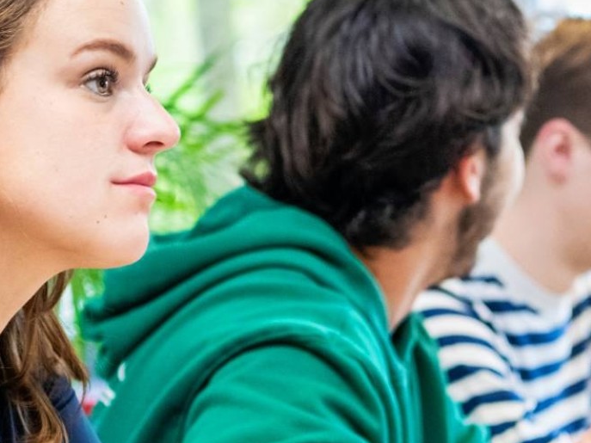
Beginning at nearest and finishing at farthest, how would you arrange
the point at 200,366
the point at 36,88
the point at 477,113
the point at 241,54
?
the point at 36,88 → the point at 200,366 → the point at 477,113 → the point at 241,54

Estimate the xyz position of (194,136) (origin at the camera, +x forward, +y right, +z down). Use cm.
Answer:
(203, -13, -11)

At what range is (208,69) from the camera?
2052 mm

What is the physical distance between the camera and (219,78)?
2.99 meters

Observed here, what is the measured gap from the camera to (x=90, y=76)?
40.5 inches

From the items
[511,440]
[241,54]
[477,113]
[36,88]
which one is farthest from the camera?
[241,54]

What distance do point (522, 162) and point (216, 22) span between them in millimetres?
1318

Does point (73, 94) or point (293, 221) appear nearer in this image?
point (73, 94)

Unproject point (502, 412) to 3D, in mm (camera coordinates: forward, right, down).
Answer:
(1992, 260, 241)

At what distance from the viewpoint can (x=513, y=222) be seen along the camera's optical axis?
227cm

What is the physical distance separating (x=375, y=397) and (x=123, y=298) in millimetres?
302

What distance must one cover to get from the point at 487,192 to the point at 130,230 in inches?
29.8

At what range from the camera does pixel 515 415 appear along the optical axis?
1998mm

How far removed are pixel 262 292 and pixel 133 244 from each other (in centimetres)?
43

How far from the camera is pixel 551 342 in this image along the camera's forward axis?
2.25 m

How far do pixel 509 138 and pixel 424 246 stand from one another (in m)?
0.16

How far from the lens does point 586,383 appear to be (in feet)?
7.63

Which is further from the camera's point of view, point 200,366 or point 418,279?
point 418,279

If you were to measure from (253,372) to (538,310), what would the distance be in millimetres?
1003

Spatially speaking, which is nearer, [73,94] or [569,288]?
[73,94]

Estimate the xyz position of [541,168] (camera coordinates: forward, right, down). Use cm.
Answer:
(229, 35, -8)

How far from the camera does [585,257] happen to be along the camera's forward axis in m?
2.25

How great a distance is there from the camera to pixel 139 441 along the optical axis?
1.41 m
